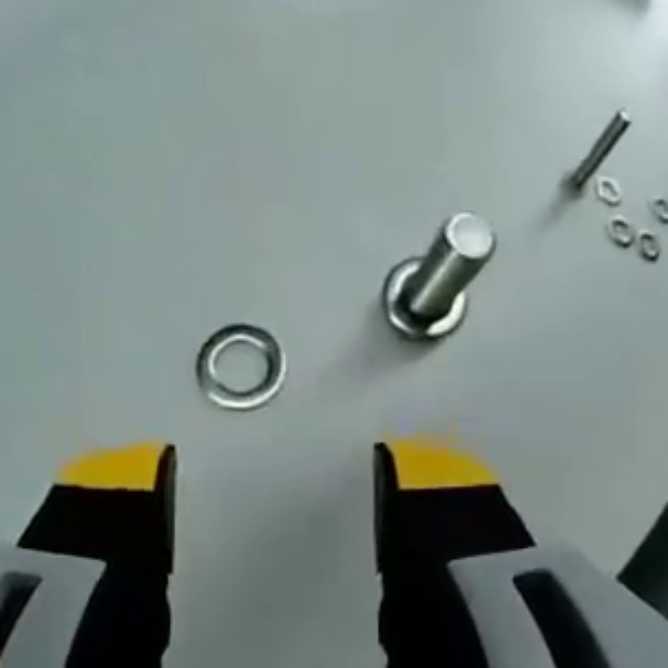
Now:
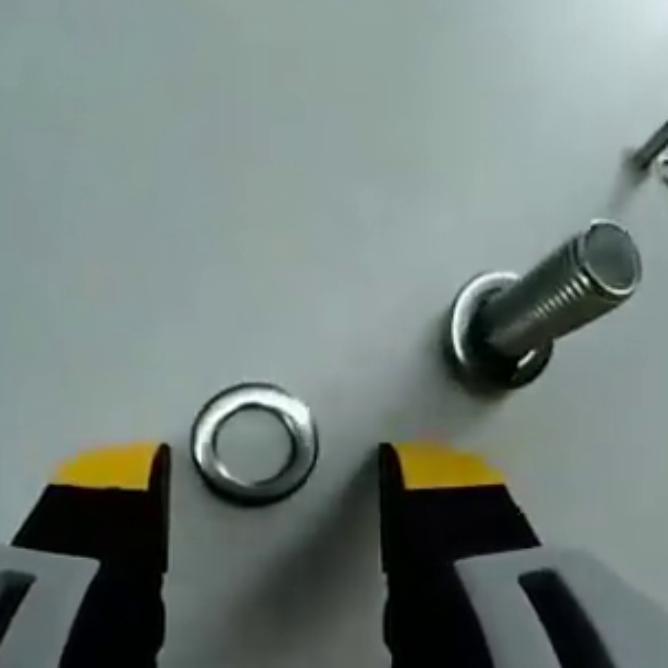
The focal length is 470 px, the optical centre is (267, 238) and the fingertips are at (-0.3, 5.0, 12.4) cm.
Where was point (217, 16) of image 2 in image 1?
[241, 61]
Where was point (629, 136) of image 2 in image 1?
[574, 161]
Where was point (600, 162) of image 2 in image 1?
[540, 182]
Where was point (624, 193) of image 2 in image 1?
[560, 208]
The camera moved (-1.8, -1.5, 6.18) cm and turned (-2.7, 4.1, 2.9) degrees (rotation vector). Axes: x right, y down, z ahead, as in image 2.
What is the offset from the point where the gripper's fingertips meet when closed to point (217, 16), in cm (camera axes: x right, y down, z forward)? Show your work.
Match in image 1: (241, 61)
Lens distortion: too large to triangulate
Depth ~ 20.5 cm
Right of the camera ~ -2.3 cm
Down from the camera ~ -10.6 cm
From the fingertips = (right, down, depth) - fingertips = (-2.3, -10.6, 20.5) - (-0.3, 5.0, 12.4) = (-2.0, -15.6, 8.1) cm
Between the fingers? no
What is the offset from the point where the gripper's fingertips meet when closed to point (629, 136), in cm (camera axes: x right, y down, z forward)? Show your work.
Match in image 1: (574, 161)
Lens distortion: too large to triangulate
Depth ~ 18.1 cm
Right of the camera ~ 18.3 cm
Down from the camera ~ -5.2 cm
From the fingertips = (right, down, depth) - fingertips = (18.3, -5.2, 18.1) - (-0.3, 5.0, 12.4) = (18.6, -10.2, 5.7) cm
Between the fingers? no
